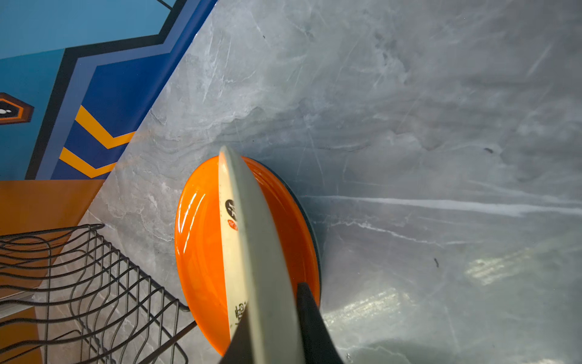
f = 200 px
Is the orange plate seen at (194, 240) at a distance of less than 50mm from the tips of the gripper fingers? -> no
